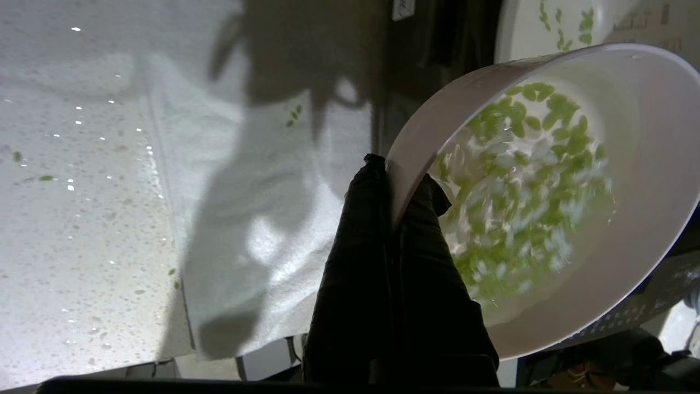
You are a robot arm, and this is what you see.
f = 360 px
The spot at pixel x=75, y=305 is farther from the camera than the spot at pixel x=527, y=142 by 15 cm.
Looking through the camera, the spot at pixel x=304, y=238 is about 38 cm away.
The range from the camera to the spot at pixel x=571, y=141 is 16 cm.
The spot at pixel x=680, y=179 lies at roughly 15 cm from the camera.
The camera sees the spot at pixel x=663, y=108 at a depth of 14 cm.
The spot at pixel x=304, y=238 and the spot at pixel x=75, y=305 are 21 cm apart.
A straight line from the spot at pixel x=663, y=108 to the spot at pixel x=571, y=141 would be 3 cm long.
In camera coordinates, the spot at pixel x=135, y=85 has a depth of 28 cm.
